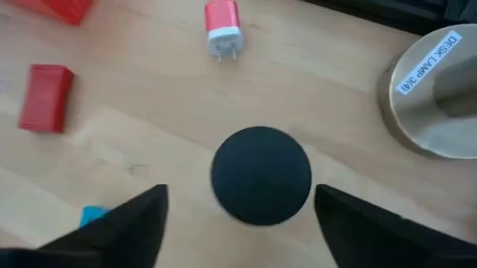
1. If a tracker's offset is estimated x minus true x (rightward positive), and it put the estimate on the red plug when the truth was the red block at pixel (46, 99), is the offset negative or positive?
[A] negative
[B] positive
B
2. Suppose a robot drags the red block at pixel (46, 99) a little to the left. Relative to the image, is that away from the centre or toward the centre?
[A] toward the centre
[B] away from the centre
B
